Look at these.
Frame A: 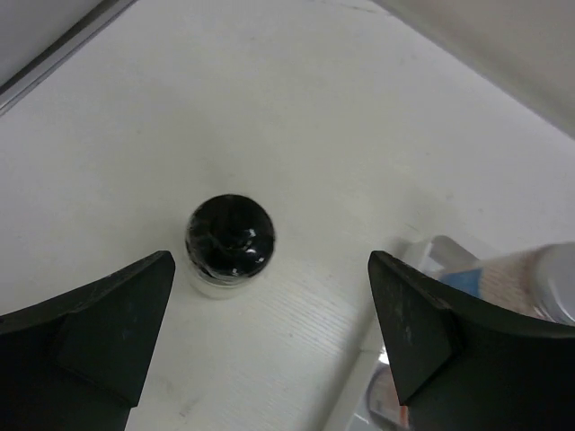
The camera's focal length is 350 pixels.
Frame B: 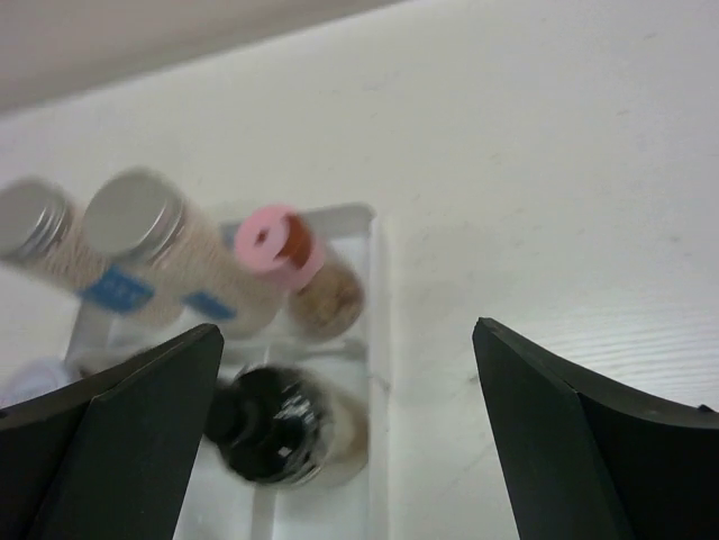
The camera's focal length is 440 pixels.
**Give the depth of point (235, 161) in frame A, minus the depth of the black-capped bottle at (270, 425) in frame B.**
153 millimeters

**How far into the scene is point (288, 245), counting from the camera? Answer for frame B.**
262 millimeters

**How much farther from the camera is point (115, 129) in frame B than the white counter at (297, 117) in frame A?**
157 millimeters

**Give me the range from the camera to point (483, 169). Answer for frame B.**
376 millimeters

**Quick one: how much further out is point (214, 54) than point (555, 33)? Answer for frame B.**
141 millimeters

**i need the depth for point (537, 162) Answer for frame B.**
364 millimeters

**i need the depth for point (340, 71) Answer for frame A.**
426 millimeters

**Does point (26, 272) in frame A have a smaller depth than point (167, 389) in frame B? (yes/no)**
no

